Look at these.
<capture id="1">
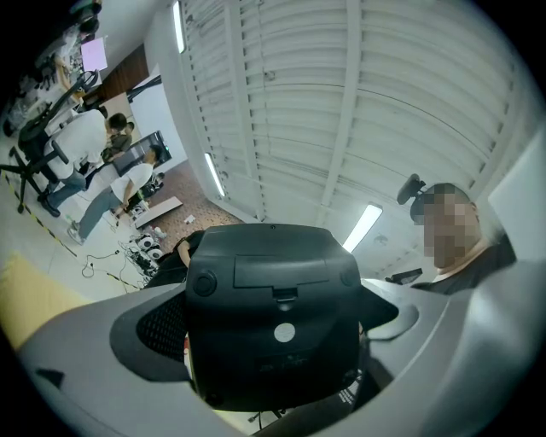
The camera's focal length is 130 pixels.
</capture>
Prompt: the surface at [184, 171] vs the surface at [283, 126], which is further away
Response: the surface at [184, 171]

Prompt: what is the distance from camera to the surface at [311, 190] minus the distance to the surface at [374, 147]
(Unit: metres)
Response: around 1.03 meters

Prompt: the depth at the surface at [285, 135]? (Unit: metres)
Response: around 1.76 meters

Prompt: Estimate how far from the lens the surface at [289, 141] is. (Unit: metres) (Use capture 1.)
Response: around 1.80 meters

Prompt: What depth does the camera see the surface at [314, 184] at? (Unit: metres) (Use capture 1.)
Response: around 2.10 meters

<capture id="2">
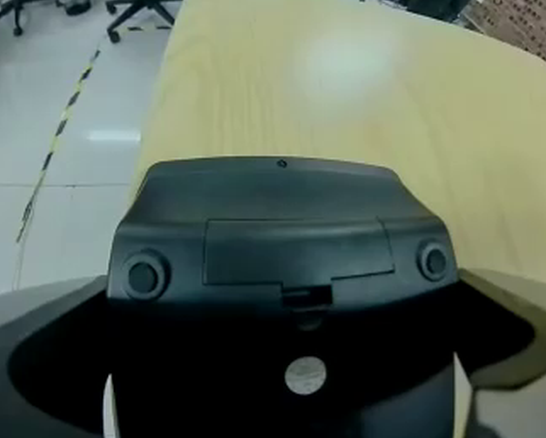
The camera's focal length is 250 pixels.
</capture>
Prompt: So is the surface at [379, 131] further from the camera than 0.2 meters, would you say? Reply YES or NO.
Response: NO

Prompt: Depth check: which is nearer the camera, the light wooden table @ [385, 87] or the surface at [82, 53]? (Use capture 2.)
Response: the light wooden table @ [385, 87]

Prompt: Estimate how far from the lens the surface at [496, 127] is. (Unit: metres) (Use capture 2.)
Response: around 0.19 meters

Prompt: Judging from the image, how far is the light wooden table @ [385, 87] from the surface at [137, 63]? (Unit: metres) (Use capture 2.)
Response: around 1.43 meters

